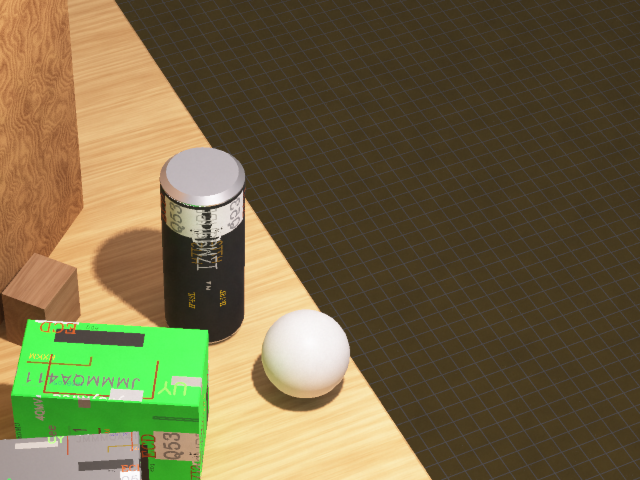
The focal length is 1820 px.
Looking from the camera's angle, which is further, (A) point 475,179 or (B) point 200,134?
(A) point 475,179

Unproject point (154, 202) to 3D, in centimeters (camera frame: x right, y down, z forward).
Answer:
(-11.8, -2.7, 130.3)

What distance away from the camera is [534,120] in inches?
109.57

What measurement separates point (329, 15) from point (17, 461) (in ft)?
6.892

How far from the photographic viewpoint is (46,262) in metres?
1.193

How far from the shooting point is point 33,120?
3.841ft

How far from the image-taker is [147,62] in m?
1.414

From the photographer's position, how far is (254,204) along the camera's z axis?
2630 millimetres

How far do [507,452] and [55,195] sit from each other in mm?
1198

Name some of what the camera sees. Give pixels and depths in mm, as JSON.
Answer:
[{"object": "box", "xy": [117, 389], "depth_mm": 1078}, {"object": "can", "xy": [203, 241], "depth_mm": 1136}]

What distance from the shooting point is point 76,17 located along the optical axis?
1.451 meters

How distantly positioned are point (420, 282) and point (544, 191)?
0.883ft

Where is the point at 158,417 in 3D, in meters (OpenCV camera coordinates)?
(-0.096, 0.105, 1.081)

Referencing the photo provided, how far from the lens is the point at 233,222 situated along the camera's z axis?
113.7 cm

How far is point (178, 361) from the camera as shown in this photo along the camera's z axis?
3.593 ft

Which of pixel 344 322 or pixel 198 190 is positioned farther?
pixel 344 322

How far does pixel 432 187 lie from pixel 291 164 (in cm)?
21.1
